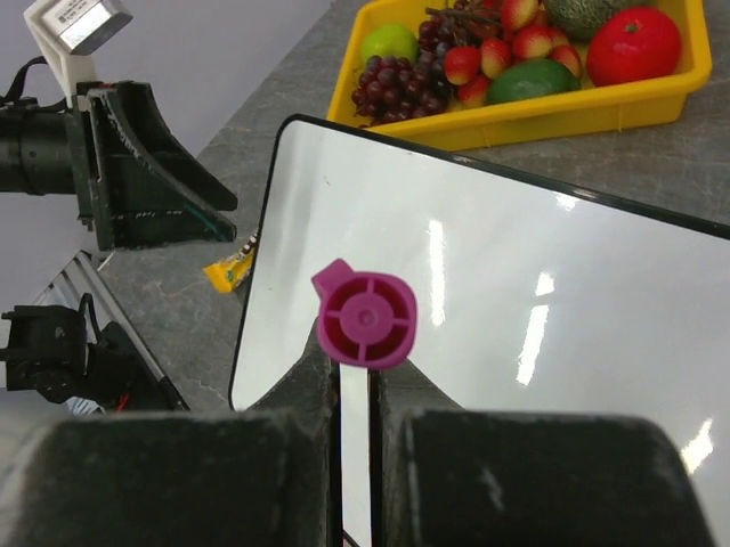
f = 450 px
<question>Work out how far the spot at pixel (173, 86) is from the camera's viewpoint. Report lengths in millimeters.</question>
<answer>approximately 732mm</answer>
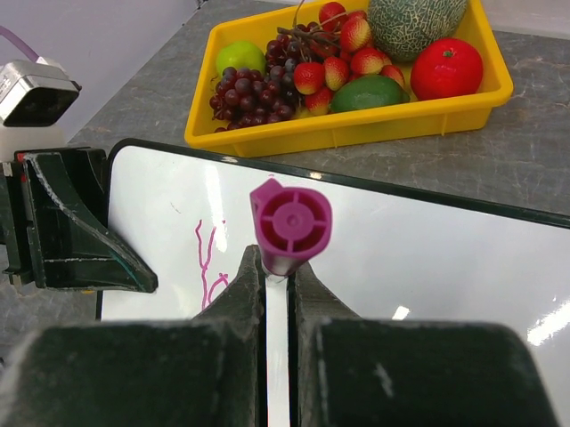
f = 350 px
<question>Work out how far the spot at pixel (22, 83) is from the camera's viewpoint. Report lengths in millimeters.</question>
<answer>approximately 222mm</answer>
